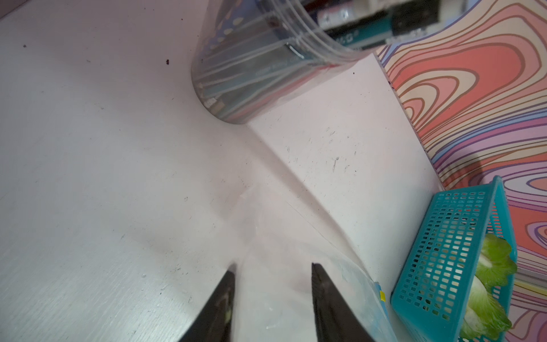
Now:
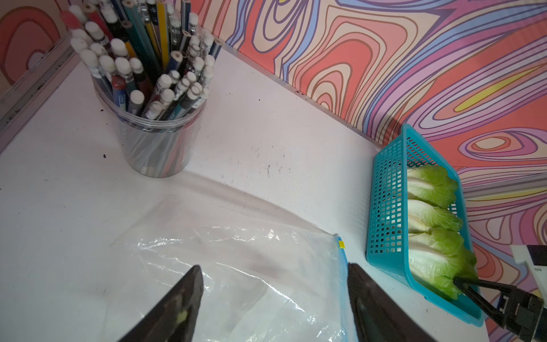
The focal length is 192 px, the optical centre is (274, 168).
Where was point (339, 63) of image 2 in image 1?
[464, 70]
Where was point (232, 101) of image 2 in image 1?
hidden
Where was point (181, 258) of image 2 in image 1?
[217, 229]
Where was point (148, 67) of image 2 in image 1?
out of view
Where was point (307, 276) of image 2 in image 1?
hidden
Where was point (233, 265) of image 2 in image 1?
[267, 259]
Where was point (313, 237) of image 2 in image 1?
[351, 258]
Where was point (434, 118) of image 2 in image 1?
[529, 183]
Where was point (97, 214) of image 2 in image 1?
[138, 136]
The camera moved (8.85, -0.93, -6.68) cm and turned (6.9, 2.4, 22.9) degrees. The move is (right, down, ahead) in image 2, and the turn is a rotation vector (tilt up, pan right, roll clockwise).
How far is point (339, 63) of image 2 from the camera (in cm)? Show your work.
Same point in image 1: (464, 70)
Lens distortion: small, but non-square pixels can throw off triangulation
Estimated depth ≈ 42.8 cm
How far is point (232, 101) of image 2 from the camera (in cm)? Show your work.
Same point in image 1: hidden, so can't triangulate
Estimated depth ≈ 36.7 cm
